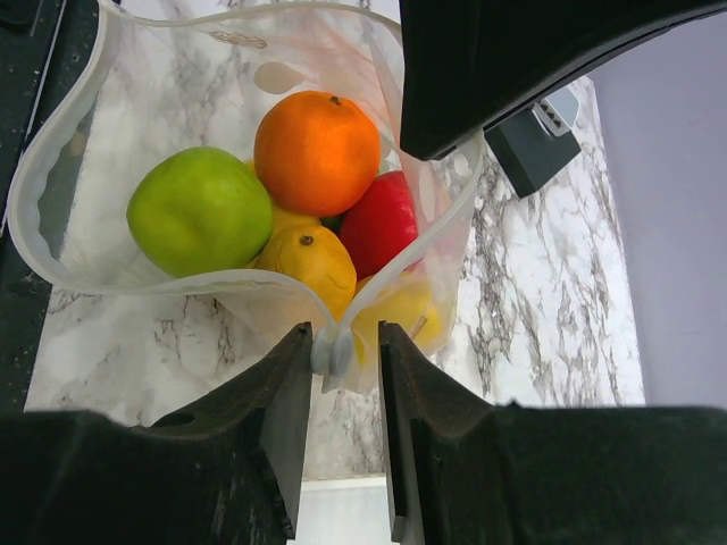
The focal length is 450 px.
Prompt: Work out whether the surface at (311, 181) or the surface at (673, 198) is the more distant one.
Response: surface at (673, 198)

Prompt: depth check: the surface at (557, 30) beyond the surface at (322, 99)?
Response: no

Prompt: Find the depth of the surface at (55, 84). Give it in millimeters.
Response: 305

